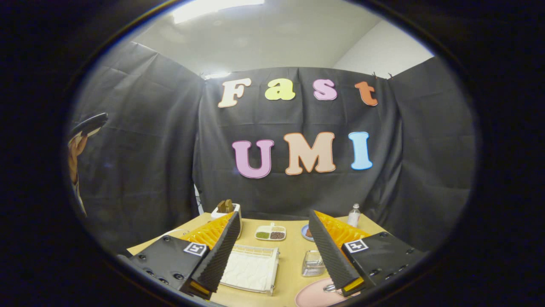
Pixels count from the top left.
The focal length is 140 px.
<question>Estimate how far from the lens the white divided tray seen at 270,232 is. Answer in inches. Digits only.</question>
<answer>25.4</answer>
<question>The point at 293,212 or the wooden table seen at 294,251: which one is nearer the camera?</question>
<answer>wooden table seen at 294,251</answer>
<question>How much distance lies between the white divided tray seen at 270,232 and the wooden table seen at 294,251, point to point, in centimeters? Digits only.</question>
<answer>19.5</answer>
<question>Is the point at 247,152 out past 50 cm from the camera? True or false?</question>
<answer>true</answer>
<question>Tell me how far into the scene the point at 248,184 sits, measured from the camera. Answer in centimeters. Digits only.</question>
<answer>94.5</answer>
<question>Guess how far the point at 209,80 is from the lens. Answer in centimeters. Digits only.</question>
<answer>103.8</answer>
